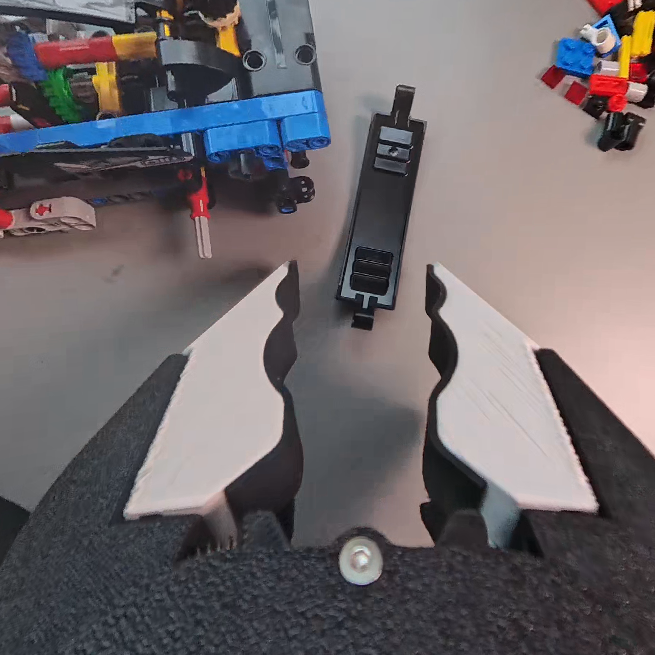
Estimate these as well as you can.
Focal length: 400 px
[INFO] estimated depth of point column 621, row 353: 156 millimeters.
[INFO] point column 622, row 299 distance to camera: 158 millimeters.
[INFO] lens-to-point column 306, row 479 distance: 158 millimeters.
